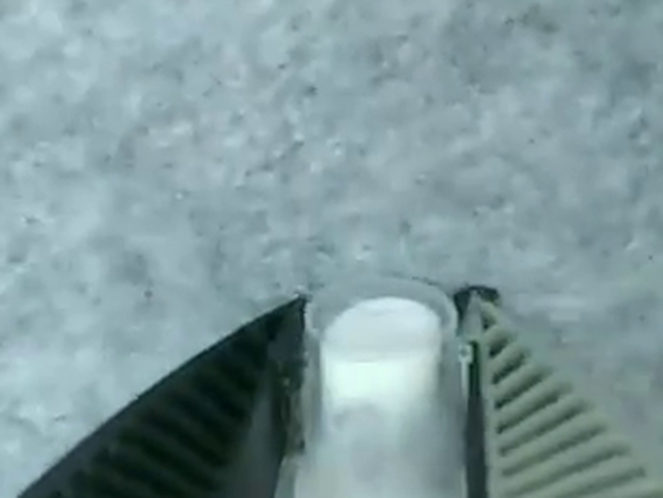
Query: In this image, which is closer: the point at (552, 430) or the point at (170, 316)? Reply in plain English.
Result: the point at (552, 430)
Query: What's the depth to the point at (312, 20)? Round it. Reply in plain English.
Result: Close to 10 centimetres.
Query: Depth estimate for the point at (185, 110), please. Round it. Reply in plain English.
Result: Looks like 11 centimetres.
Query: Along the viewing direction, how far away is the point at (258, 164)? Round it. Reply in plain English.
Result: It's roughly 11 centimetres from the lens.
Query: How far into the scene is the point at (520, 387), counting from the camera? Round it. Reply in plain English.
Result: About 11 centimetres from the camera.
